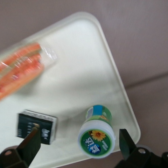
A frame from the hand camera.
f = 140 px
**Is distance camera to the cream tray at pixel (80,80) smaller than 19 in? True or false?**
True

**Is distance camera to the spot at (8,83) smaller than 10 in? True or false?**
True

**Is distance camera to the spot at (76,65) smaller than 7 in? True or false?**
False

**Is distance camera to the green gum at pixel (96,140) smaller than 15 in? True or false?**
True

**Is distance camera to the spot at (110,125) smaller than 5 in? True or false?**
False

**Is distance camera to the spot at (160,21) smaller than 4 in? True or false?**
False

